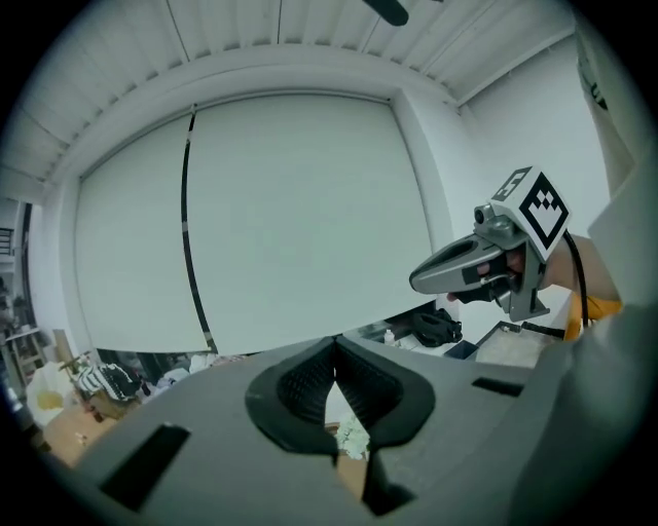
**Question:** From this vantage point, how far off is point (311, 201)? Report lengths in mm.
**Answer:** It's about 949 mm away.

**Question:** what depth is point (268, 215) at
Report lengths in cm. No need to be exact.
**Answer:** Estimated at 90 cm.

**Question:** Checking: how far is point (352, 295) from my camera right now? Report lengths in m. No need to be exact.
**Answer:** That's 1.02 m.

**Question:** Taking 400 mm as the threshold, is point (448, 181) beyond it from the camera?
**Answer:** yep

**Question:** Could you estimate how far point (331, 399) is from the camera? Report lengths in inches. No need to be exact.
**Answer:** The camera is 31 in from point (331, 399).

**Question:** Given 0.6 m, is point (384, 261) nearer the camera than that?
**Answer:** nope

